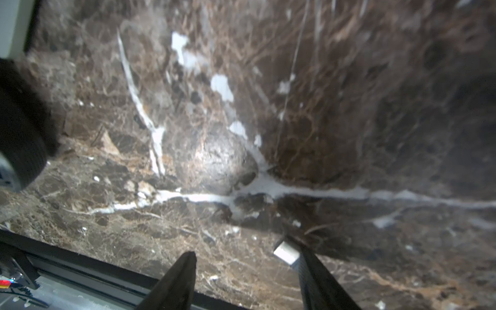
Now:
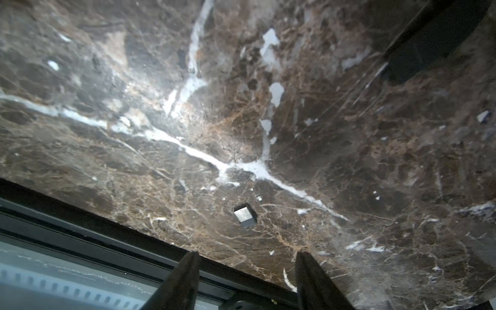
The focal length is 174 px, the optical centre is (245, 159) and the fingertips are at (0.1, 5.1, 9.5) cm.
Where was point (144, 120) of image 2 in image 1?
[150, 188]
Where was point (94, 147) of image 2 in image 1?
[139, 225]
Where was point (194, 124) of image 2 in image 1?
[179, 170]
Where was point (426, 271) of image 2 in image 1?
out of view
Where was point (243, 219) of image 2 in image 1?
[292, 260]
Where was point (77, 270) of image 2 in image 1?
out of view
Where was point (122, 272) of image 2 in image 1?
out of view
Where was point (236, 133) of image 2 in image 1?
[216, 157]
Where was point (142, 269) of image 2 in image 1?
out of view
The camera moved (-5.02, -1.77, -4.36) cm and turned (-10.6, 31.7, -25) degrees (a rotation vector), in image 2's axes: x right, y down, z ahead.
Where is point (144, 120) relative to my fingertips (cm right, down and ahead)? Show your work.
Same point in image 1: (150, 188)
Lens distortion: small
Without the rotation = (150, 188) rotated by (10.6, -31.7, 25) degrees = (-59, 55)
Disparity in x = -59 − 144 = -203 px
Pixels from centre = -59 − 245 = -304 px
Depth = (focal length × move right − pixels from centre × move ahead) / disparity = (174 × (-5.02) − (-304) × (-4.36)) / (-203) = (-873.48 − 1325.44) / (-203) = -2198.92 / (-203) = 10.8 cm
Right of the camera = (x − centre x) × depth / focal length = (144 − 245) × 10.8 / 174 = -6.3 cm
Down from the camera = (y − centre y) × depth / focal length = (120 − 159) × 10.8 / 174 = -2.4 cm
Offset = (right, down, depth) − fingertips = (-6.3, -2.4, 10.8) − (0.1, 5.1, 9.5) = (-6.4, -7.5, 1.3) cm
Would the fingertips close on that exact spot? no
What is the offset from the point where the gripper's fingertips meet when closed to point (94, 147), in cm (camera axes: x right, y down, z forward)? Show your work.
Same point in image 1: (139, 225)
Lens distortion: small
Without the rotation = (139, 225) rotated by (10.6, -31.7, 25) degrees = (-119, 106)
Disparity in x = -119 − 94 = -213 px
Pixels from centre = -119 − 245 = -364 px
Depth = (focal length × move right − pixels from centre × move ahead) / disparity = (174 × (-5.02) − (-364) × (-4.36)) / (-213) = (-873.48 − 1587.04) / (-213) = -2460.52 / (-213) = 11.6 cm
Right of the camera = (x − centre x) × depth / focal length = (94 − 245) × 11.6 / 174 = -10.1 cm
Down from the camera = (y − centre y) × depth / focal length = (147 − 159) × 11.6 / 174 = -0.8 cm
Offset = (right, down, depth) − fingertips = (-10.1, -0.8, 11.6) − (0.1, 5.1, 9.5) = (-10.2, -5.9, 2.1) cm
Would the fingertips close on that exact spot? no
